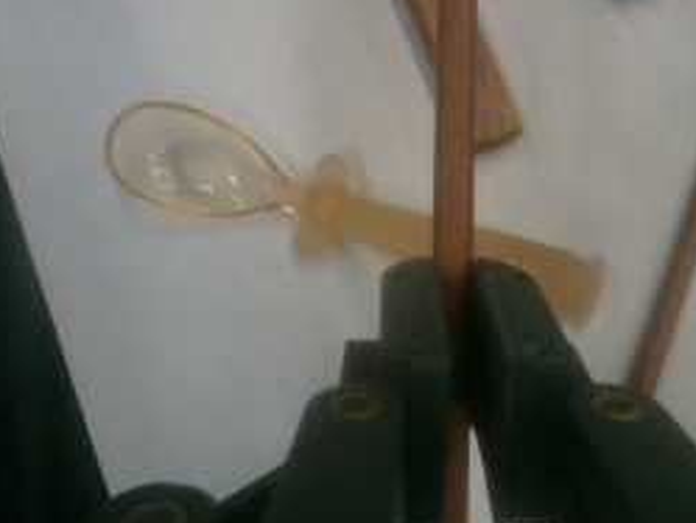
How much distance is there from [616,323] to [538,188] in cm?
4.3

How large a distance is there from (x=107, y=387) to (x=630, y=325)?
0.471 feet

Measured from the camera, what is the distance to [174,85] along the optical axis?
0.171 meters

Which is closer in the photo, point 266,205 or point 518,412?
point 518,412

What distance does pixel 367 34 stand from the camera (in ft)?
0.557

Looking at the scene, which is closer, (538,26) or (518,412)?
(518,412)

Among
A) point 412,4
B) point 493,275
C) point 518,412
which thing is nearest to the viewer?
point 518,412

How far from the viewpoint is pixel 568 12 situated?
168mm

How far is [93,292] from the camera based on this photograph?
0.555 ft

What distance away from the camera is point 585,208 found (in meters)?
0.165

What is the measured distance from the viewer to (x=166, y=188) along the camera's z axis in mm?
170

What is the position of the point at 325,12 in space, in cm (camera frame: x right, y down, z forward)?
(-0.6, -6.9, 17.1)

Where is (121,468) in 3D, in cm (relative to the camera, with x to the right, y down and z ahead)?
(-6.0, 5.5, 16.7)

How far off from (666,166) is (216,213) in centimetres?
12.6

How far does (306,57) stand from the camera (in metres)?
0.170

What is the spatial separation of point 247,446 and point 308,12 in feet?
0.394

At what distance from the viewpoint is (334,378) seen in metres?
0.166

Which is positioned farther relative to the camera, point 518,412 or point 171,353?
point 171,353

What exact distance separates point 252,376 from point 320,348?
2.0cm

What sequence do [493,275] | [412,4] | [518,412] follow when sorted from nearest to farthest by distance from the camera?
1. [518,412]
2. [493,275]
3. [412,4]

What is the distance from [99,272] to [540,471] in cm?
13.7

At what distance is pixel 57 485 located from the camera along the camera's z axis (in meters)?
0.204

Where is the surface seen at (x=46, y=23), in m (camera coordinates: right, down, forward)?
(-0.082, -0.065, 0.173)
